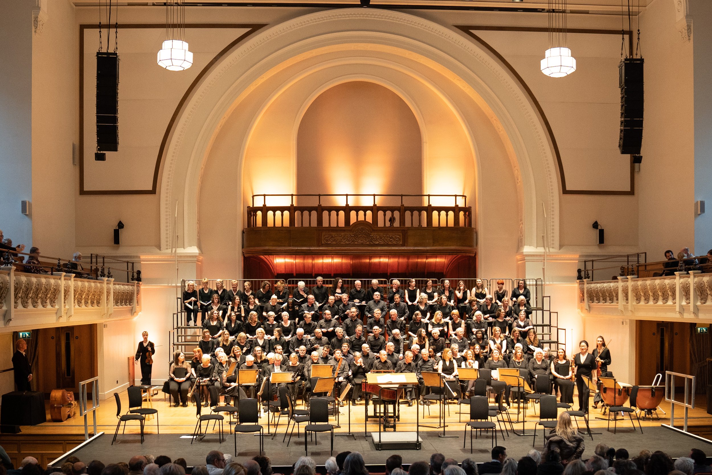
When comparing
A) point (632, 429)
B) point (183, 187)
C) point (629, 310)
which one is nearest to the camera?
point (632, 429)

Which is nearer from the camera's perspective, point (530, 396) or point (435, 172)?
point (530, 396)

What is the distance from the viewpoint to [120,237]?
55.5ft

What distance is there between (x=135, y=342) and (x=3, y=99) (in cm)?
631

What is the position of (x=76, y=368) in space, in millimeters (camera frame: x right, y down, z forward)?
(-6174, 2893, 15039)

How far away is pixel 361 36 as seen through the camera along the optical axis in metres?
17.5

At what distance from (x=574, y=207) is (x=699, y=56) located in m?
4.57

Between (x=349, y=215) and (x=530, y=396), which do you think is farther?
(x=349, y=215)

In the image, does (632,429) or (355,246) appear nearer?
(632,429)

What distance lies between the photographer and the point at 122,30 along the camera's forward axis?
1702cm

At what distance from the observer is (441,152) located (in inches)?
738

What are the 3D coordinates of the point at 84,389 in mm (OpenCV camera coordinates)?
(-4473, 2507, 11227)

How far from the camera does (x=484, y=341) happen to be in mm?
13891

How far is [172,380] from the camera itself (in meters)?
13.4

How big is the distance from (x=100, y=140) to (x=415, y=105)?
8.95 meters

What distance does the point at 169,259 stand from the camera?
55.2 feet

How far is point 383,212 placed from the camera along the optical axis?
18094 mm

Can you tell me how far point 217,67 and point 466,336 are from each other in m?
9.02

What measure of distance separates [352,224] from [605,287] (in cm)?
627

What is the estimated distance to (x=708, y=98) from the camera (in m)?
14.5

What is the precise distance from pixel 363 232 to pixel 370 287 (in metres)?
1.73

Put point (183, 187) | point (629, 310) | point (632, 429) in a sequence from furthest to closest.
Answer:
1. point (183, 187)
2. point (629, 310)
3. point (632, 429)

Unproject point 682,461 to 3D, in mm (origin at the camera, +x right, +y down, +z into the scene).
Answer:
(2686, 1843, 5605)
